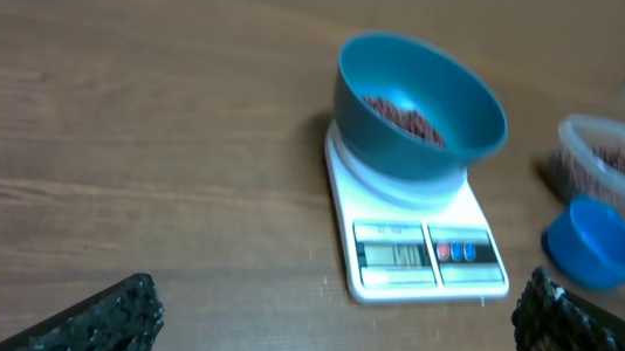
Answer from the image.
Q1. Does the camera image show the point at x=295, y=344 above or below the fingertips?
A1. below

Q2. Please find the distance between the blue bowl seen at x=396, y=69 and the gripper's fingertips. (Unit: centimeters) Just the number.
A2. 35.1

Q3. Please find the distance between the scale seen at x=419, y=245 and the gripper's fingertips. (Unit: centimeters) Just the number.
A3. 24.4

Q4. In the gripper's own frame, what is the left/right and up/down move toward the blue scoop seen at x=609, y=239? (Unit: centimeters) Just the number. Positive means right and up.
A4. (29.3, -19.0)

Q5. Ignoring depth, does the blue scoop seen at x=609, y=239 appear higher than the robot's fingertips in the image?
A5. yes

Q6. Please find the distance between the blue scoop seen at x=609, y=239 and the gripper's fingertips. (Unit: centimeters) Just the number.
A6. 44.1

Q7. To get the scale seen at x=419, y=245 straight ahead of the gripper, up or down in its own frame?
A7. down

